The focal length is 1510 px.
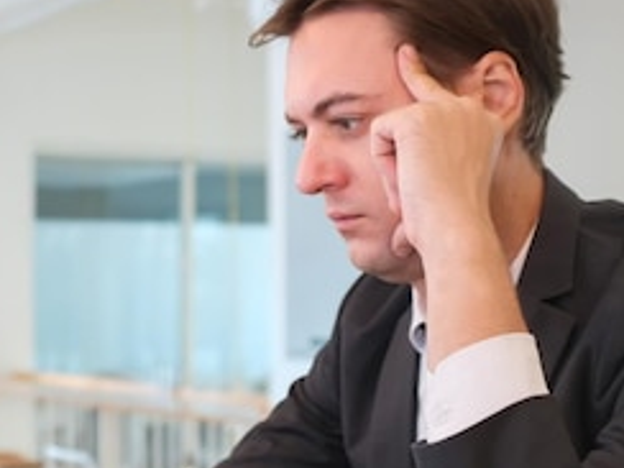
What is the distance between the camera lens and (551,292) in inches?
54.0

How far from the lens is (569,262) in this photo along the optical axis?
1388mm

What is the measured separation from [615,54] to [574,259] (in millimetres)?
2831

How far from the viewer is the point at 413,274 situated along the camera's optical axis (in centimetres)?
140

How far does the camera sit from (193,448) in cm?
629

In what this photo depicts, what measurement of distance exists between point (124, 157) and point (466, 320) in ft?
23.0

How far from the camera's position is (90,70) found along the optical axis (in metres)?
7.88

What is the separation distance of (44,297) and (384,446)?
21.6 feet

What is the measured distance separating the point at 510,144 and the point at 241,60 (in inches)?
266

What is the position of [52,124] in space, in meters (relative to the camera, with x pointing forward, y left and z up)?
(7.77, 1.35, 0.57)

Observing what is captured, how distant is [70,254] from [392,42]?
672cm

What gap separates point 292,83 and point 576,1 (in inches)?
110

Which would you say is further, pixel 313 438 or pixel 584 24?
pixel 584 24

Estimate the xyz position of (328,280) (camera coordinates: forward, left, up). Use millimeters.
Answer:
(4331, -46, -132)

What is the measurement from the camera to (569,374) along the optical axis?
133cm

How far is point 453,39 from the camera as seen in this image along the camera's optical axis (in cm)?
141

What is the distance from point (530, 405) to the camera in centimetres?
113

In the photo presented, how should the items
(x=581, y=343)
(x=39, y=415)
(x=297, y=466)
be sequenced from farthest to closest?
(x=39, y=415) → (x=297, y=466) → (x=581, y=343)

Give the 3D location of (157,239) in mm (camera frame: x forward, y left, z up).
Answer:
(8393, 864, -27)

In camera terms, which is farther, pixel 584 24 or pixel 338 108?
pixel 584 24

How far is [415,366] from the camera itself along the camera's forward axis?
150 centimetres

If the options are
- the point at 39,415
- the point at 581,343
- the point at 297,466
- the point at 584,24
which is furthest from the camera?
the point at 39,415

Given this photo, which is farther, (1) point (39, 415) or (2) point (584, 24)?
(1) point (39, 415)
